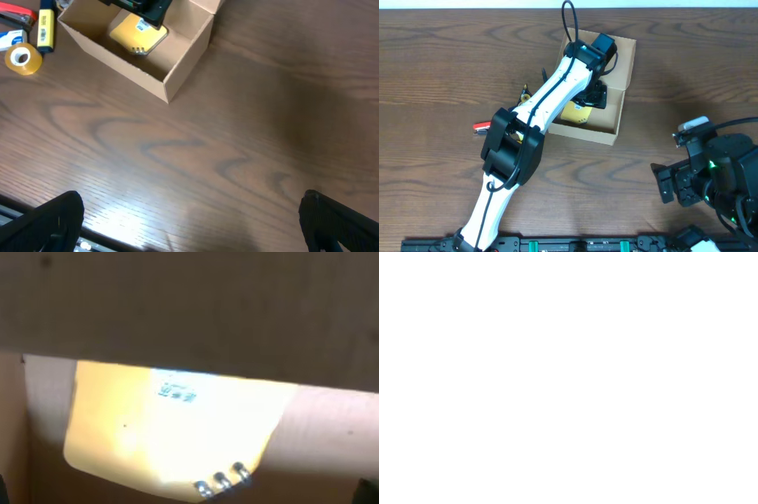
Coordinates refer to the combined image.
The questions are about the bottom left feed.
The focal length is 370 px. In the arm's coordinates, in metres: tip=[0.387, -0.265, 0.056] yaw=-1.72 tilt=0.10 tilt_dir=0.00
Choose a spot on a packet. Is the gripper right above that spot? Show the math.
Packet: pixel (171, 433)
Going straight down, the gripper lands at: (175, 411)
Error right in the picture ≈ -0.001 m
Error up in the picture ≈ -0.010 m
Picture right, in the arm's axes = (cos(yaw), sin(yaw)) = (cos(-1.72), sin(-1.72)) = (-0.149, -0.989)
Picture up, in the arm's axes = (-sin(yaw), cos(yaw)) = (0.989, -0.149)
Move = error right × picture right + error up × picture up = -0.001 × (-0.149, -0.989) + (-0.010) × (0.989, -0.149) = (-0.010, 0.002) m
New position = tip + move = (0.387, -0.265) + (-0.010, 0.002) = (0.377, -0.263) m
Distance to move = √((-0.010)² + 0.002²) = 0.010 m
Lined up (within 0.02 m)? 0.010 < 0.02, so yes
